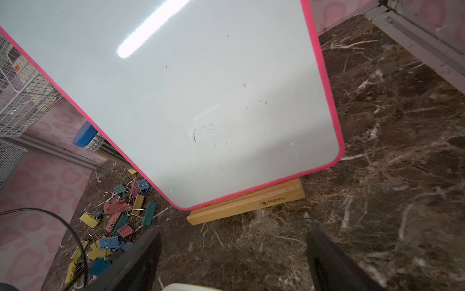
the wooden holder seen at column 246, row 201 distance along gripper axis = 4.5 inches.
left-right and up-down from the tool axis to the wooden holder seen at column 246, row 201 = Right by 0.8 inches, down by 3.3 inches.
